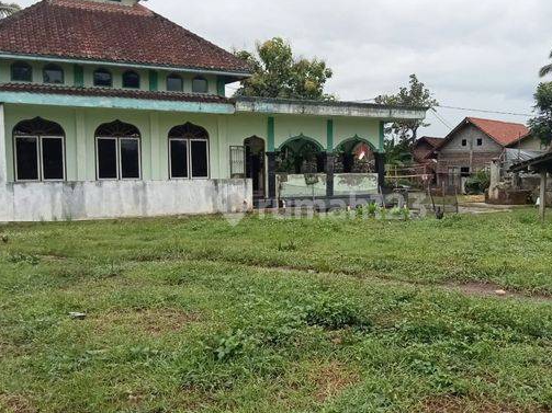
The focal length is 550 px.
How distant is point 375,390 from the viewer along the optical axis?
145 inches

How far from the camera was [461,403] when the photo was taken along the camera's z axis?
3.49 m

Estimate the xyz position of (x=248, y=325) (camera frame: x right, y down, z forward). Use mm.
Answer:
(-235, 1042, 4861)

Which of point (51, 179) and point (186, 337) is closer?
point (186, 337)

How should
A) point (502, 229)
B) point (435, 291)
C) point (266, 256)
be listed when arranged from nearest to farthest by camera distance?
point (435, 291)
point (266, 256)
point (502, 229)

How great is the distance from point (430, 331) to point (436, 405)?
1.24 m

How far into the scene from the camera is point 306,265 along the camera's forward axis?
8381 mm

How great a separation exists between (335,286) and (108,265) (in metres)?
3.87

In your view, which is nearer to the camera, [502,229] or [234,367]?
[234,367]

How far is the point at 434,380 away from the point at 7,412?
2.80 metres

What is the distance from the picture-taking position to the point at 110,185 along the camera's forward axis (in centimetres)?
1648

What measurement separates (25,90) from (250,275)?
11.3m

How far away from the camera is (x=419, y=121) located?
71.0 feet

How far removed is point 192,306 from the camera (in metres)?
5.98

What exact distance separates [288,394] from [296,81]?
2845 centimetres

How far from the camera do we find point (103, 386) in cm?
396

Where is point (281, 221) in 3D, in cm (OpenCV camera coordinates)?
(15, 39, 1424)

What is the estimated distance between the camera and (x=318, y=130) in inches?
811

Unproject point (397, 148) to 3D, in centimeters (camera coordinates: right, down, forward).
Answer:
(882, -421, 3953)

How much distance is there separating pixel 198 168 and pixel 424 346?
51.1ft

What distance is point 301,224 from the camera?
13.5 meters

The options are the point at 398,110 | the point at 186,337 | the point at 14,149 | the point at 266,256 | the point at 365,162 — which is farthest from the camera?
the point at 365,162
